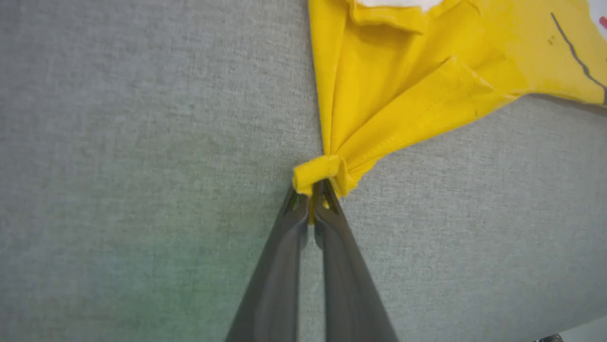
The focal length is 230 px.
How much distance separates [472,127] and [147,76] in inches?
6.44

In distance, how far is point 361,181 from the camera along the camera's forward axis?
113 mm

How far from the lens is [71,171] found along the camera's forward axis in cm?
8.3

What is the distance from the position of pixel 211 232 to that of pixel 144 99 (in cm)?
6.0

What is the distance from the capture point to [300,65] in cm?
10.4

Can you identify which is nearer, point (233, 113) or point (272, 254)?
point (272, 254)

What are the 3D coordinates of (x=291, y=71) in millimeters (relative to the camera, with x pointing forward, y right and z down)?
(104, -5, -41)

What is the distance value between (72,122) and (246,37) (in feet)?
0.246

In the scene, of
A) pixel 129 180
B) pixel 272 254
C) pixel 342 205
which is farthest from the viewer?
pixel 342 205

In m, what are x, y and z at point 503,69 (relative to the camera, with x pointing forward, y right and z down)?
(0.119, 0.108, -0.050)

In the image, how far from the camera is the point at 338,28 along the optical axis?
10.0 centimetres

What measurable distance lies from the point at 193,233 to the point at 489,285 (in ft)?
0.558

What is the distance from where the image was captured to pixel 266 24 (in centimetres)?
10.1

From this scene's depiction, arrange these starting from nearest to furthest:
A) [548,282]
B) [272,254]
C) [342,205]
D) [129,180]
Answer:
[272,254]
[129,180]
[342,205]
[548,282]

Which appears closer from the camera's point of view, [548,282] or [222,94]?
[222,94]

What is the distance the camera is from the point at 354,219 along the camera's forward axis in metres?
0.112

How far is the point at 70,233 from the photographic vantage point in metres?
0.084

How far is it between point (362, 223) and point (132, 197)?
10.0cm

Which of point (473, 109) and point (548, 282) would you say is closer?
point (473, 109)

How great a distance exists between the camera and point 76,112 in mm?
84

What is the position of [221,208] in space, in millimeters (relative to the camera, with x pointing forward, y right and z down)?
(97, -34, 19)

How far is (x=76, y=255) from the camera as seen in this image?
0.277ft

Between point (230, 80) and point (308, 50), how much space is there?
0.038m
